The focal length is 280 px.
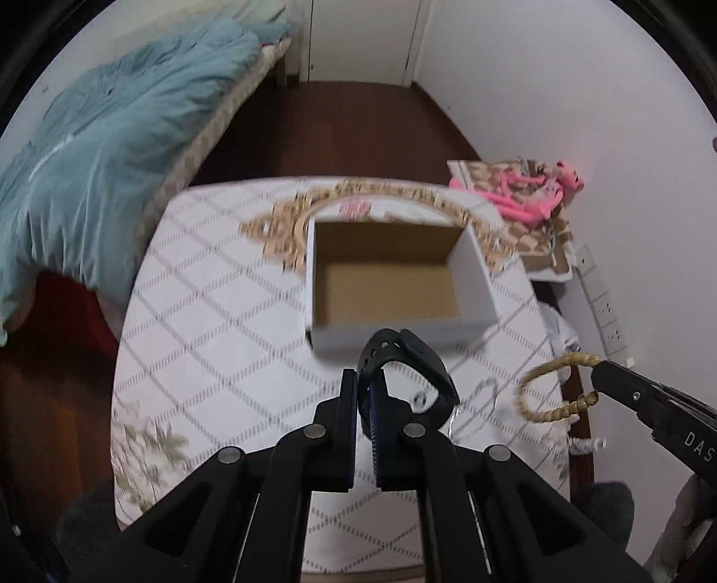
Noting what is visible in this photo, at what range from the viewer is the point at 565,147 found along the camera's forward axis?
633 mm

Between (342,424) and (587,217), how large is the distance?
96.2 cm

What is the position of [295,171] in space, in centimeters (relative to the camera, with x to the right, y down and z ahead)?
(-28.3, -58.0, 107.2)

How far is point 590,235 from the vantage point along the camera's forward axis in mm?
625

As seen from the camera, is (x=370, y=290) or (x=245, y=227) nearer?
(x=370, y=290)

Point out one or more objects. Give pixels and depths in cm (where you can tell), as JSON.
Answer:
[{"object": "table", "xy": [202, 341], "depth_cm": 26.8}, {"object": "bead bracelet", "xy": [545, 390]}, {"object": "teal blanket", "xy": [99, 171]}, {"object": "black wristband", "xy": [408, 359], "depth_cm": 12.8}, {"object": "open white cardboard box", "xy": [390, 278], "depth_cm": 32.8}]

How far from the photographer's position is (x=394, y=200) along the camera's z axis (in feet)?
1.308

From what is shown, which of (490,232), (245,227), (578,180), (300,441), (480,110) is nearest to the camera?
(300,441)

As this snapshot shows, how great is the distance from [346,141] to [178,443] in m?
1.411

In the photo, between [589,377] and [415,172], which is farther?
[415,172]

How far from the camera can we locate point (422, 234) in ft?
0.991

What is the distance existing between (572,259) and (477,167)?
0.467m

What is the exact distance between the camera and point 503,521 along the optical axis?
0.134ft

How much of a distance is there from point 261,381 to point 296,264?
145 mm

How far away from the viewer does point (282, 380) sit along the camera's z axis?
26.3 centimetres

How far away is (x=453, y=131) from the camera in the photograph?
4.505 ft

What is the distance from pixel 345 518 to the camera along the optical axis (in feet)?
0.674

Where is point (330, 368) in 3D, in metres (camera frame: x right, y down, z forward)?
(-0.030, 0.065, 0.275)
